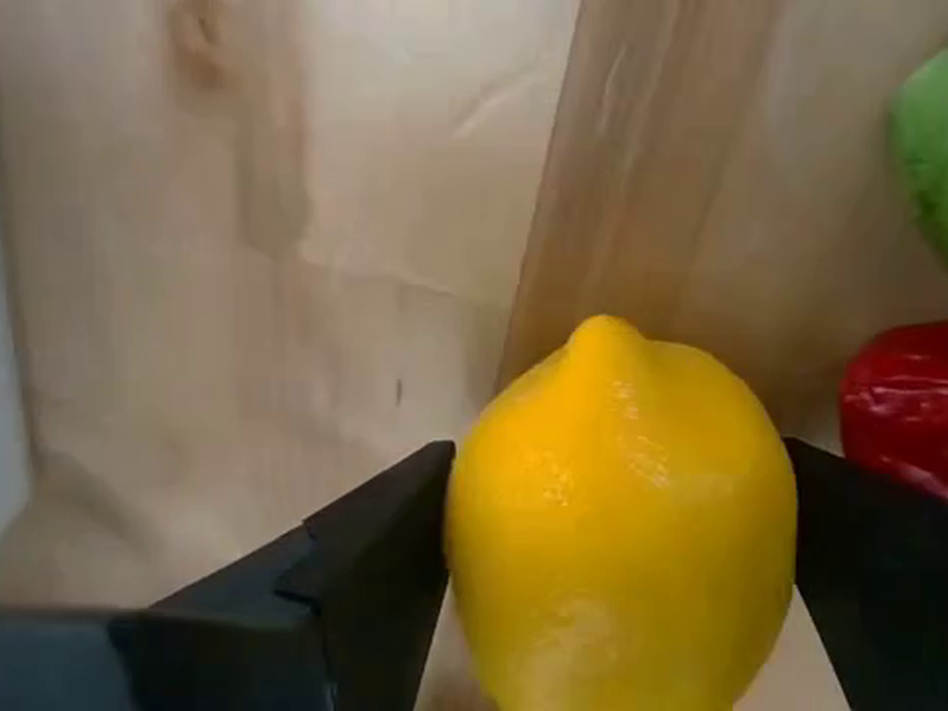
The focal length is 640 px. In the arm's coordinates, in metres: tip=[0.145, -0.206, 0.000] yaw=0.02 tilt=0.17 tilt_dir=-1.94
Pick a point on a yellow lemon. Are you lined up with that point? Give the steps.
Yellow lemon: pixel (621, 518)
Where the gripper would land: (607, 473)
Offset right in the image ≈ 0.000 m
Offset up in the image ≈ 0.018 m, ignoring height (the point only appears below the landing spot because of the viewpoint)
Image right, in the arm's axes = (cos(yaw), sin(yaw)) = (cos(0.02), sin(0.02)) = (1.000, 0.020)
Image up, in the arm's axes = (-sin(yaw), cos(yaw)) = (-0.020, 1.000)
Move = offset right · image right + offset up · image up = 0.000 · (1.000, 0.020) + 0.018 · (-0.020, 1.000) = (0.000, 0.018) m
Goal = tip + move = (0.145, -0.206) + (0.000, 0.018) = (0.145, -0.188) m
Length of the move = √(0.000² + 0.018²) = 0.018 m
Lined up (within 0.02 m)? 0.018 < 0.02, so yes
